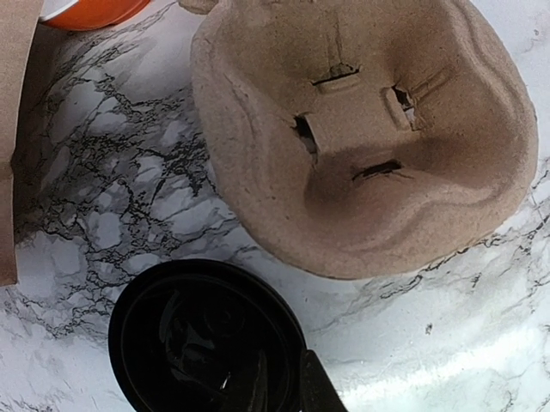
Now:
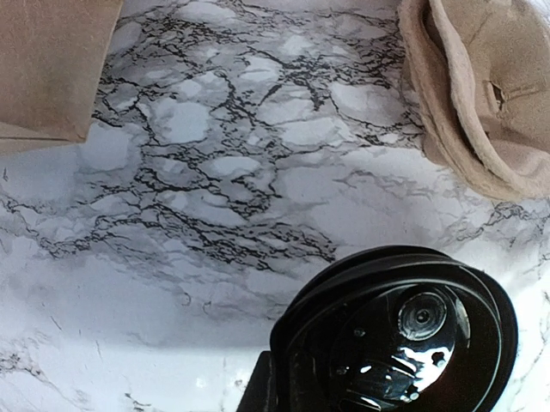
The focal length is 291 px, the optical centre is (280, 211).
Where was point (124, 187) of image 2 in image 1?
[82, 286]
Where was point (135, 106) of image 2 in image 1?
[76, 222]
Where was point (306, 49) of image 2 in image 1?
[182, 133]
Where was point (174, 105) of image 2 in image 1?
[97, 216]
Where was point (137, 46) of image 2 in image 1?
[69, 168]
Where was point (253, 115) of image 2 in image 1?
[148, 214]
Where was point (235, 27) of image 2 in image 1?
[127, 132]
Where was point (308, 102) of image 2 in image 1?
[188, 190]
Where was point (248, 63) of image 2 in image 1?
[139, 165]
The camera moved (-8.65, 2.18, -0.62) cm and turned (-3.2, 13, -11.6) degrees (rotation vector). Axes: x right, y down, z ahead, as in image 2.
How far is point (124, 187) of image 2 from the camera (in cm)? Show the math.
Match in image 1: (82, 286)
Lens distortion: too large to triangulate
Depth ~ 12.5 cm
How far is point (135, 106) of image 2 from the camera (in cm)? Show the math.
Match in image 1: (76, 222)
Lens distortion: too large to triangulate
Depth ~ 12.7 cm
